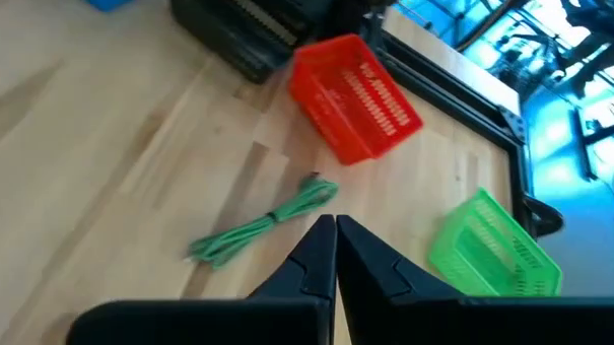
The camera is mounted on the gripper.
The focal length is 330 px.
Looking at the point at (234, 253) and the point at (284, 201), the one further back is the point at (284, 201).
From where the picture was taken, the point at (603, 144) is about 109.3 inches away.
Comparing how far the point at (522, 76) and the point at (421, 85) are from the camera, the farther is the point at (522, 76).
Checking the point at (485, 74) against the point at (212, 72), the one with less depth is the point at (212, 72).
